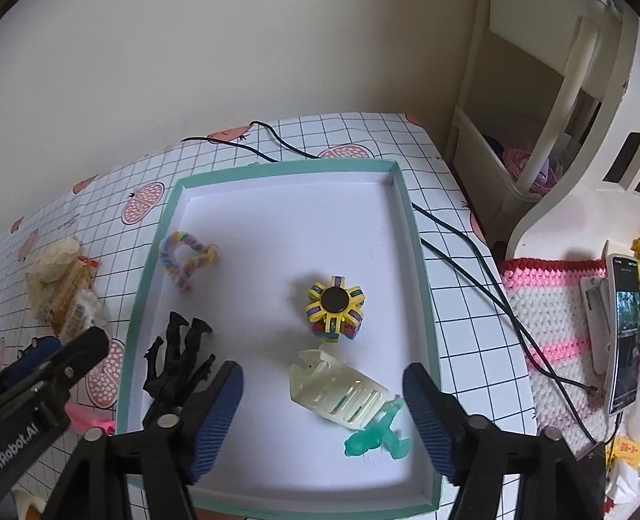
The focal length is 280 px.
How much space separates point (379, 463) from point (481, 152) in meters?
0.39

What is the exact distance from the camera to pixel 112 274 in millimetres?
250

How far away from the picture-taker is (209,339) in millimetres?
204

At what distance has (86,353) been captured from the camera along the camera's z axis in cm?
9.8

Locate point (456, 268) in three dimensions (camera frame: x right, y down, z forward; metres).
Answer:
(0.121, 0.005, 0.229)

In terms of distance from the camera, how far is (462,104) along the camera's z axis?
362mm

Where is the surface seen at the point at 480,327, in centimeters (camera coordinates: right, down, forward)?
(13.3, 5.2, 19.9)

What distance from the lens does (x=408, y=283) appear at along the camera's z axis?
21.5cm

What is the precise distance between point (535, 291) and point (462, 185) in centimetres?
26.4

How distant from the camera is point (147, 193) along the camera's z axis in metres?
0.31

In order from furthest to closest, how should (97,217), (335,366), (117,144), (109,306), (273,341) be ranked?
1. (117,144)
2. (97,217)
3. (109,306)
4. (273,341)
5. (335,366)

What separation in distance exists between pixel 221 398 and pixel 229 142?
13.99 inches

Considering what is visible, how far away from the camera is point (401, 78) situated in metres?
0.35

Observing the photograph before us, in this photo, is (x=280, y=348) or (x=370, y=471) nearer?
(x=370, y=471)

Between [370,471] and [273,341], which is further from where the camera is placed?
[273,341]

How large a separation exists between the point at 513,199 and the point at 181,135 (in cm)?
49.5

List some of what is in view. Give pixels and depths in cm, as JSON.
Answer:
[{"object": "tray", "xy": [411, 225], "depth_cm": 22.2}]

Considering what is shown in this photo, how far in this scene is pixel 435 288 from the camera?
22.0 centimetres
